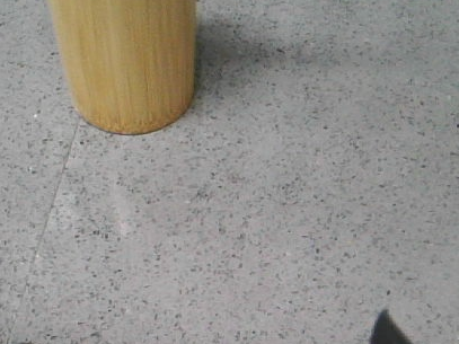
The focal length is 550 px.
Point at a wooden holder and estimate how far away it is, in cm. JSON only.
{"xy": [123, 23], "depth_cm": 27.5}
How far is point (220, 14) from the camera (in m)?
0.41
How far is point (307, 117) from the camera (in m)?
0.35
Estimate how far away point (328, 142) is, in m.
0.34
